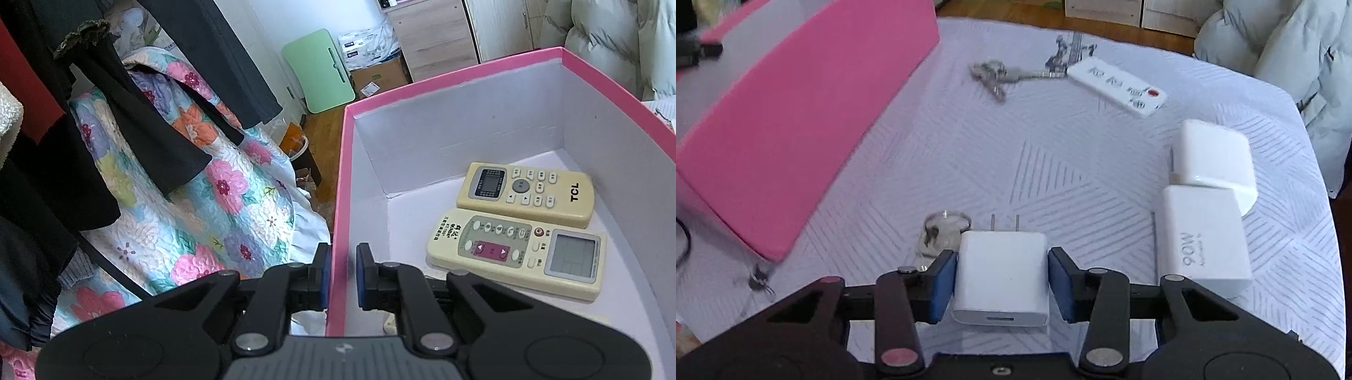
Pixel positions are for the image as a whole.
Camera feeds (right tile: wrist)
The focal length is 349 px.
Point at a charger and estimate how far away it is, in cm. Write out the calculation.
Position in the image: (1001, 282)
Edge pixels: (956, 276), (1047, 281)
Apparent size = sqrt((1047 - 956)^2 + (281 - 276)^2) = 91 px
Real size ≈ 3.4 cm
Depth = focal length * real size / apparent size = 349 * 3.4 / 91 = 13.0 cm
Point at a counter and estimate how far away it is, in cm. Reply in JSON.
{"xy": [1053, 172], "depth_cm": 22.4}
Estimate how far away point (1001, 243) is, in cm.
13.3
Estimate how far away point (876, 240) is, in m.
0.203
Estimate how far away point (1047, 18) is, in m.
1.910
